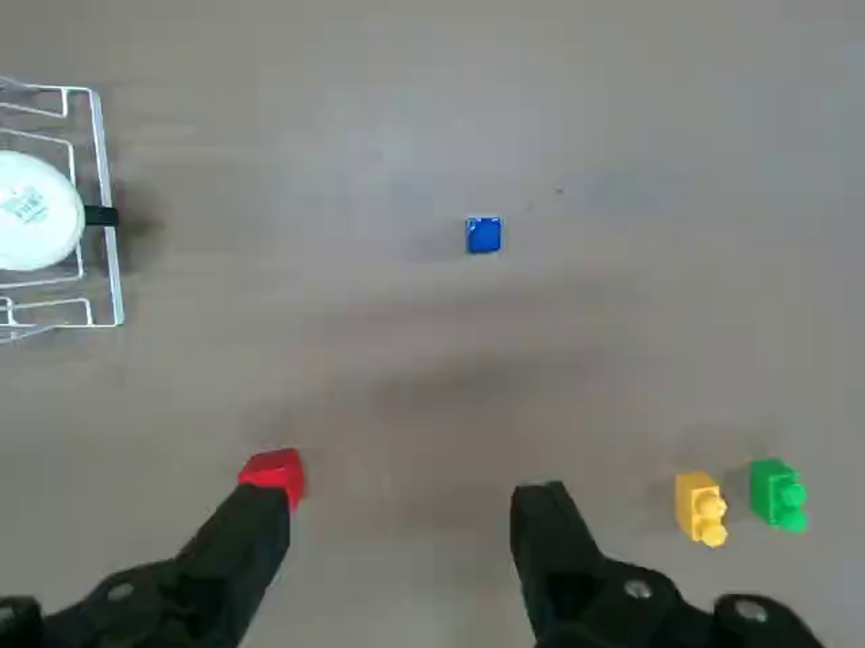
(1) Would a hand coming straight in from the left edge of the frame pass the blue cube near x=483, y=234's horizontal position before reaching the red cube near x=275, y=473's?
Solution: no
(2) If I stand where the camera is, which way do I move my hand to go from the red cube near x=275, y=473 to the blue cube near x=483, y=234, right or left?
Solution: right
